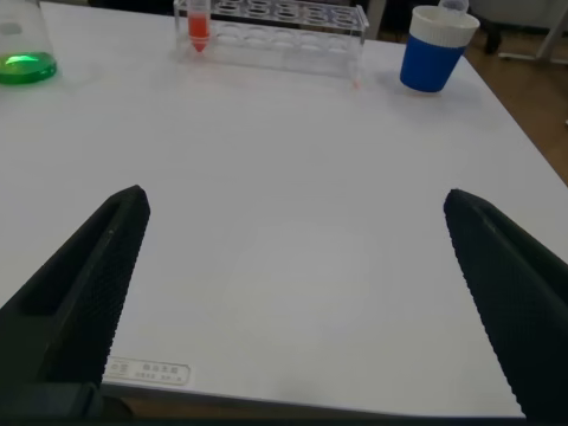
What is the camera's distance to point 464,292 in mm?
278

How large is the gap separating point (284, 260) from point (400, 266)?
8.7cm

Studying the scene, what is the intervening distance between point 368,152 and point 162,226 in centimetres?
22.0

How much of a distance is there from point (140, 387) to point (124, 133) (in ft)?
0.833

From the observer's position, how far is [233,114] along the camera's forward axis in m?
0.421

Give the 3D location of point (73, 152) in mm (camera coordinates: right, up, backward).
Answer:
(-191, 55, -341)

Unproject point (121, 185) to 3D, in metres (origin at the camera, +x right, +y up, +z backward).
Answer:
(-0.137, 0.023, -0.317)

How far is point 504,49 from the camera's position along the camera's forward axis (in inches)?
113.03

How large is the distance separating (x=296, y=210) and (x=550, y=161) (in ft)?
6.353

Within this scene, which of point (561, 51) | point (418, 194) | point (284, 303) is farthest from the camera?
point (561, 51)

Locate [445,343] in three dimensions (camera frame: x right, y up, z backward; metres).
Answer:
(0.103, -0.083, -0.247)

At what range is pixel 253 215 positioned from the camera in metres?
0.310

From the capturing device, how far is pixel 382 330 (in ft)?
0.816

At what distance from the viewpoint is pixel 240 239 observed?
11.39 inches

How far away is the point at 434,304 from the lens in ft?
0.882

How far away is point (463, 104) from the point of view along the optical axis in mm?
500

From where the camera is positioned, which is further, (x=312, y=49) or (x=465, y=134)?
(x=312, y=49)

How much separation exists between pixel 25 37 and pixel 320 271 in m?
0.391

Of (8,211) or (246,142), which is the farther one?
(246,142)

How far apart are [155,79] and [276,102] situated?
0.149 meters

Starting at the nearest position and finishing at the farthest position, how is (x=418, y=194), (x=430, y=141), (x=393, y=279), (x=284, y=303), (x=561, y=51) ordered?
(x=284, y=303)
(x=393, y=279)
(x=418, y=194)
(x=430, y=141)
(x=561, y=51)

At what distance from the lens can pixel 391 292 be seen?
0.272m

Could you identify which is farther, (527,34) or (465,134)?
(527,34)
